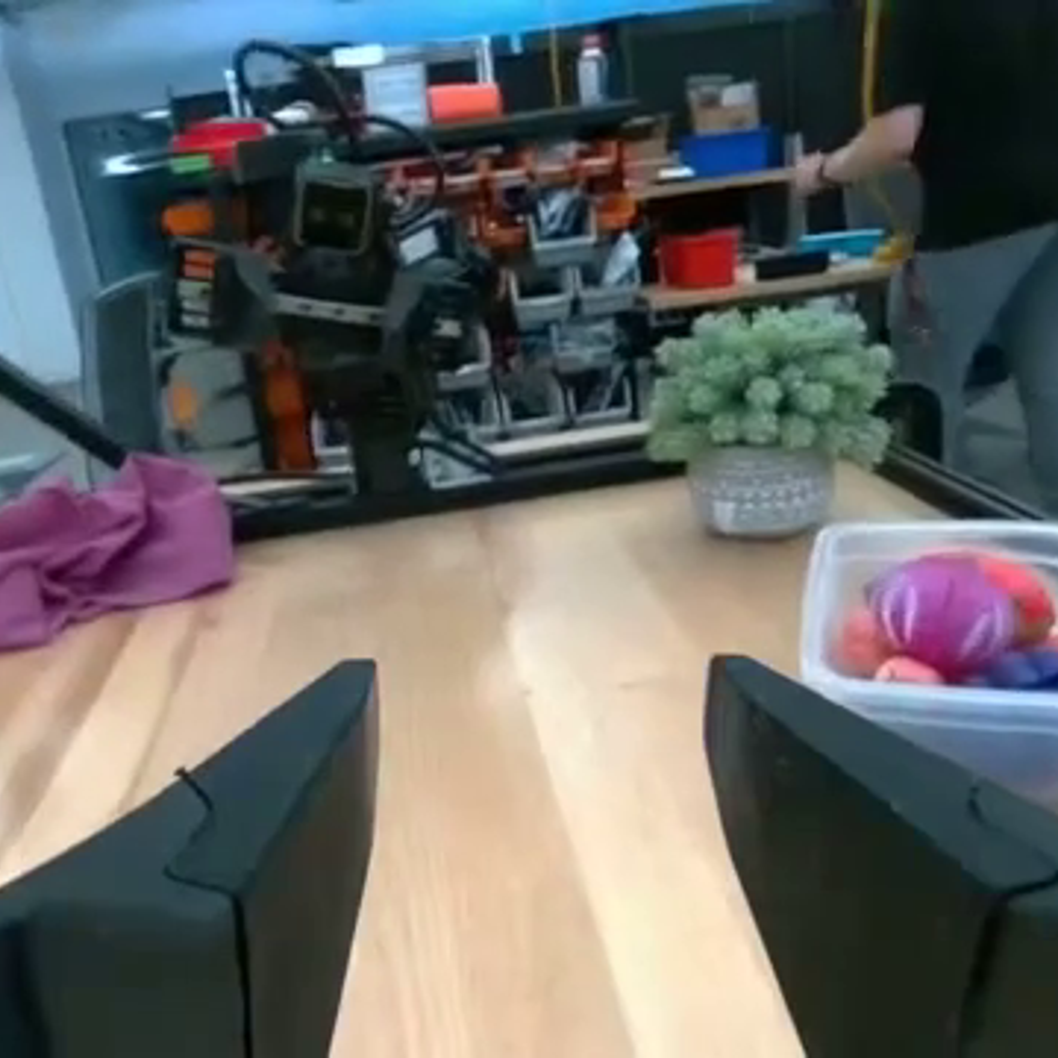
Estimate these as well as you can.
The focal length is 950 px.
narrower than 12 cm, the small pink ball at 936,601? Write 1 for yes and 0 for no. 1
